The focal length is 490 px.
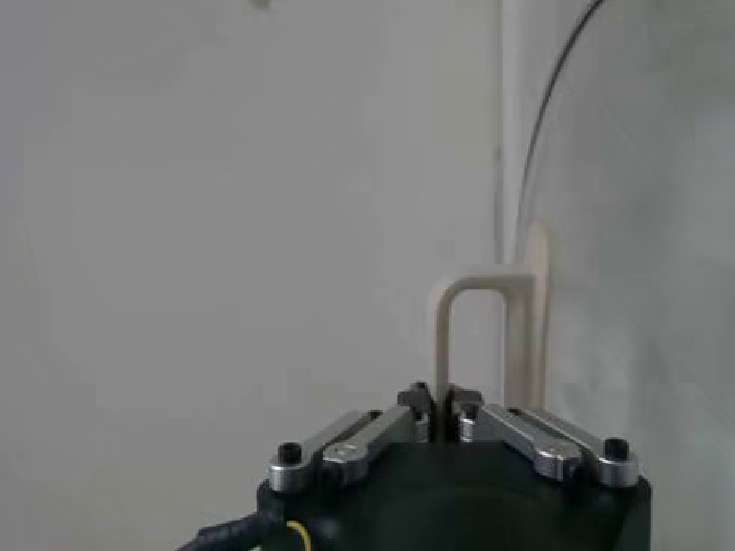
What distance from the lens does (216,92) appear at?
1.847 feet

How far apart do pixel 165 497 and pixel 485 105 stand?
0.62 metres

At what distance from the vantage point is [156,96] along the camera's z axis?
1.864ft

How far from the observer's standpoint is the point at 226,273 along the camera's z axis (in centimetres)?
59.4

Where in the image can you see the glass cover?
[707,268]

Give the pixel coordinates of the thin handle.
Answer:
(442, 333)

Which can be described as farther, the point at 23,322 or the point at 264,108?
the point at 23,322

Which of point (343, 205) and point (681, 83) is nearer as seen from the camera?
point (681, 83)

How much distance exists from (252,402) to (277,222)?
8.75 inches

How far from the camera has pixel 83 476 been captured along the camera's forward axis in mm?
649

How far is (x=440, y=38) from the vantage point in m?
0.54

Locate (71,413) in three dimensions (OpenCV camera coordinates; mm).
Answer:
(-365, 171, 637)

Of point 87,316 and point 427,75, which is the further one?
point 87,316

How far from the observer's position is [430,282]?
0.57 meters

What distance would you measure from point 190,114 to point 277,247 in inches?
6.89

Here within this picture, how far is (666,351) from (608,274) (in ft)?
0.22

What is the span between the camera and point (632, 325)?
23.2 cm

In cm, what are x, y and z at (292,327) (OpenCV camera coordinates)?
(-8.8, 6.2, 59.7)

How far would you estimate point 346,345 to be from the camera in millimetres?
595
